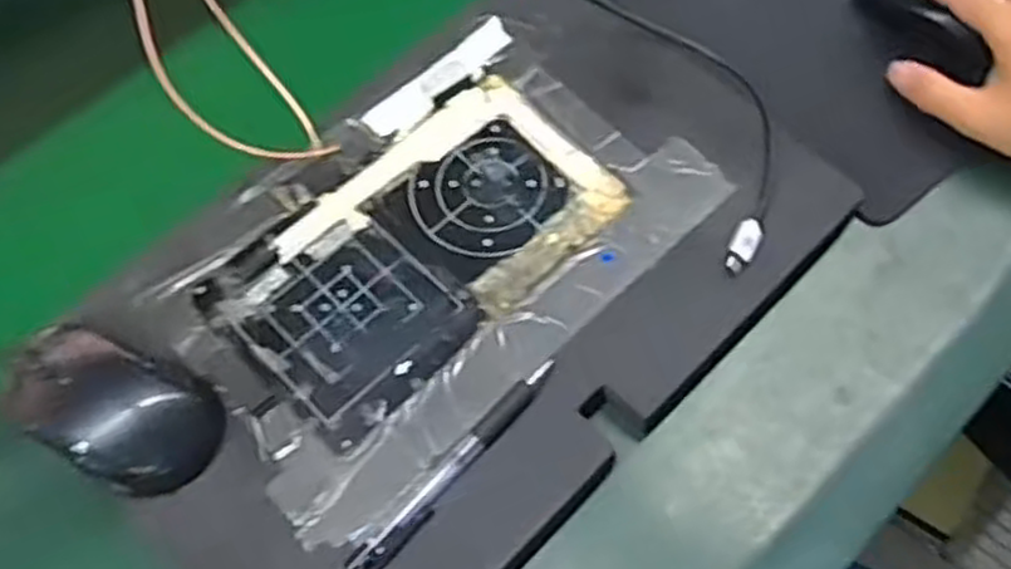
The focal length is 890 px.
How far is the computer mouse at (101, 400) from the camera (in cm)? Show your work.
Endpoints: (13, 359), (212, 460)
Actual span ≈ 11.2 cm
Span in pixels = √((212 - 13)² + (460 - 359)²) = 223 px
Depth = focal length · actual span / span in pixels = 890 · 11.2 / 223 = 44.7 cm
